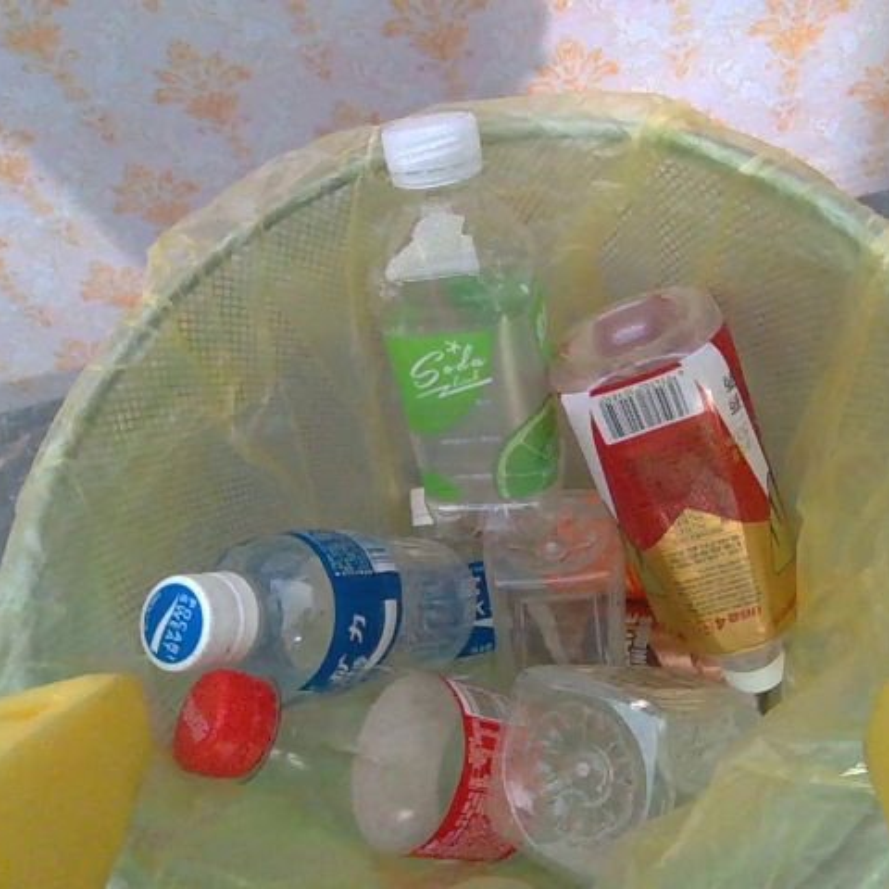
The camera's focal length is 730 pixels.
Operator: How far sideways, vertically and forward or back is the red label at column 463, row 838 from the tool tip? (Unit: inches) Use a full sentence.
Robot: Measured from the fingertips in the gripper frame, the red label at column 463, row 838 lies 0.6 inches to the left, 6.2 inches down and 3.6 inches forward.
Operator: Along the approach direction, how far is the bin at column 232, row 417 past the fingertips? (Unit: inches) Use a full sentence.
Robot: The along-axis distance from the fingertips to the bin works out to 7.4 inches.
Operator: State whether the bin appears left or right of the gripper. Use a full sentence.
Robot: To reach the bin, the hand has to go left.
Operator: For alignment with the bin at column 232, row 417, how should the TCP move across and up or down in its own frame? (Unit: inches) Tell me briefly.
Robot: Shift 4.2 inches to the left and 1.7 inches down.
